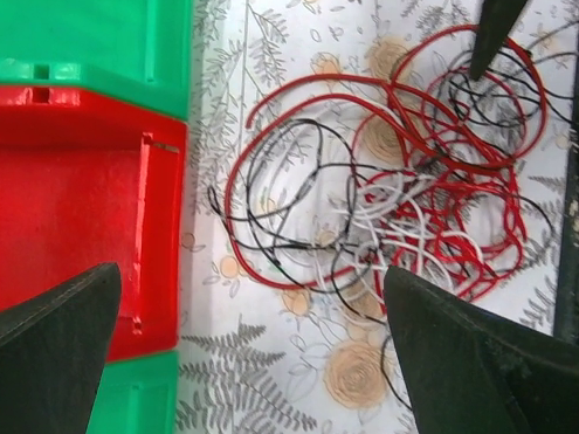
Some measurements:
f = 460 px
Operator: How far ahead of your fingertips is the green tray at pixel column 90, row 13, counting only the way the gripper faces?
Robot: 0.192m
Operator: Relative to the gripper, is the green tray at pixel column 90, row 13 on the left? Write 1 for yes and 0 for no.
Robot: 1
